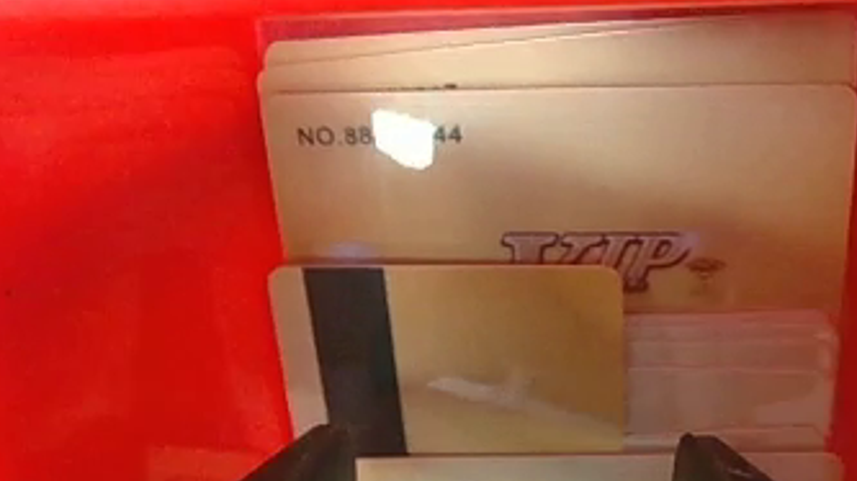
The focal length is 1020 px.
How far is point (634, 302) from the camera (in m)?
0.141
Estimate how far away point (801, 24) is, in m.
0.123
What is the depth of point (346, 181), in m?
0.137
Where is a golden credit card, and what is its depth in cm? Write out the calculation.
Pixel: (418, 356)
Endpoints: (284, 361), (621, 361)
Span in pixels = 621 - 284 = 337 px
Actual span ~ 4.9 cm
Depth = focal length * actual span / span in pixels = 1020 * 4.9 / 337 = 14.8 cm
